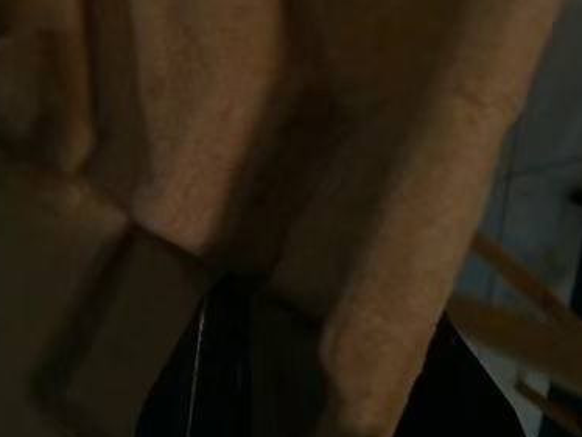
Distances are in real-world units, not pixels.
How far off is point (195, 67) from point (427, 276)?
0.055 metres

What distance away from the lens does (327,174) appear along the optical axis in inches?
3.73

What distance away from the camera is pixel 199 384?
7.1cm

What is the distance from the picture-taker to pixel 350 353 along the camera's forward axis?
0.068 m

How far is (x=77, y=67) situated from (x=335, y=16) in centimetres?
5.2

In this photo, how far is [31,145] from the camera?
0.123m

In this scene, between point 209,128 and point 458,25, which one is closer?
point 458,25

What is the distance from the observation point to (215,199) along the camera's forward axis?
0.101 metres

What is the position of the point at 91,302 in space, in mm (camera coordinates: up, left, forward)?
(-16, 37, 116)

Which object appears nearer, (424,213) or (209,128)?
(424,213)

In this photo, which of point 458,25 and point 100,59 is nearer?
point 458,25

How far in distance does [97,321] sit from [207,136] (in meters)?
0.042

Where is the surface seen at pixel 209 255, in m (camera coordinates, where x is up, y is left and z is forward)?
(-0.006, 0.013, 0.102)

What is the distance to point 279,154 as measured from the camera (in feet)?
0.329

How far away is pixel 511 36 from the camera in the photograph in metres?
0.066

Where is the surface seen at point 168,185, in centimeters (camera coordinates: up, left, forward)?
(0.5, 2.0, 10.1)

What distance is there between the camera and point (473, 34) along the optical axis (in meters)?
0.067

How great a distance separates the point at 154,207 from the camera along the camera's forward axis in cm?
10.2

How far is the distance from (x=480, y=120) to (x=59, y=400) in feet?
0.296

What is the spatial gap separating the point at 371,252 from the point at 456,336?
0.017 m

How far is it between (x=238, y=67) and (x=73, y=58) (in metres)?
0.038
